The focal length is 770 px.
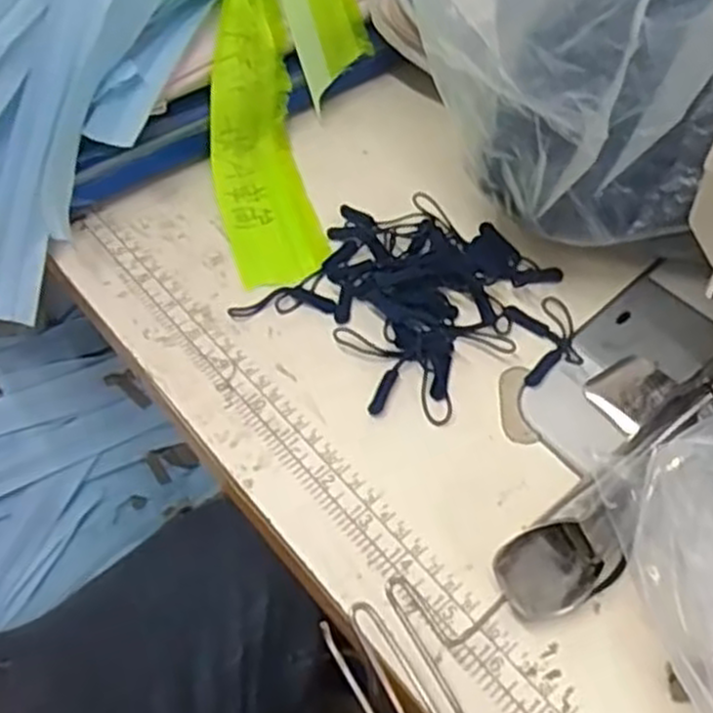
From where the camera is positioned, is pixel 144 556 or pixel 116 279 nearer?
pixel 116 279

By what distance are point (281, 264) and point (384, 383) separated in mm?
95

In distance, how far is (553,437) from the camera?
38.1 centimetres

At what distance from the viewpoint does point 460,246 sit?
428 millimetres

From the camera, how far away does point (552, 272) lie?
425mm

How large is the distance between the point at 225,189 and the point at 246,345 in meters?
0.111

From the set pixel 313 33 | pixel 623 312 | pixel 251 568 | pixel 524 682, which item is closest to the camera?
pixel 524 682

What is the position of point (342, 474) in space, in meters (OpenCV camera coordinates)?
(-0.007, 0.054, 0.369)

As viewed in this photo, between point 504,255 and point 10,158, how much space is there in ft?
0.906

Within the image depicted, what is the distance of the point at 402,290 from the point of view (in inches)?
16.24

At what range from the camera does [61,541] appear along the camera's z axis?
604 millimetres

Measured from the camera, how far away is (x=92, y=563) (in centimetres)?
61.3

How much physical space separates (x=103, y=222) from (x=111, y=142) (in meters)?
0.052

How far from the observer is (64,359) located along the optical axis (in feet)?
2.057

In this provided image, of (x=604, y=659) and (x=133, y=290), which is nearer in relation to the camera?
(x=604, y=659)

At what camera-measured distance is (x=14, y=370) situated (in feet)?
2.033

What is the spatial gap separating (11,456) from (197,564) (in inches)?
6.78

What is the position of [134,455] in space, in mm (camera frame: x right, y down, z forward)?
(-177, 77, 624)

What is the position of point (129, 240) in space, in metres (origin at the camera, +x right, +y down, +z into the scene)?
(-0.132, -0.068, 0.442)

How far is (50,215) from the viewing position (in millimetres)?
423

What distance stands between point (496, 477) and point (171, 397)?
0.163m

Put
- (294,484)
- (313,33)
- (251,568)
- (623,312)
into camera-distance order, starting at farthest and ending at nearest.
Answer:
(251,568) > (313,33) > (623,312) > (294,484)

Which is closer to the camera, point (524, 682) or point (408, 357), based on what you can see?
point (524, 682)
